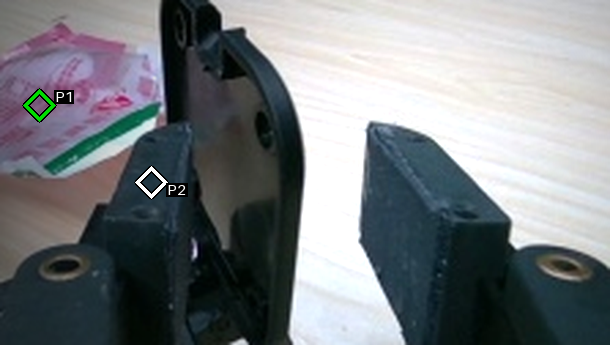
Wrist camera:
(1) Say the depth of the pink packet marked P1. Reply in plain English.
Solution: The distance between the lens and the pink packet marked P1 is 33.7 centimetres.
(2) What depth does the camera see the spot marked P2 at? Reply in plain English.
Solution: The estimated depth of the spot marked P2 from the camera is 8.0 centimetres.
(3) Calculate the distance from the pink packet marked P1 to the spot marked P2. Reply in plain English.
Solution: The pink packet marked P1 and the spot marked P2 sit about 29.5 centimetres from each other.
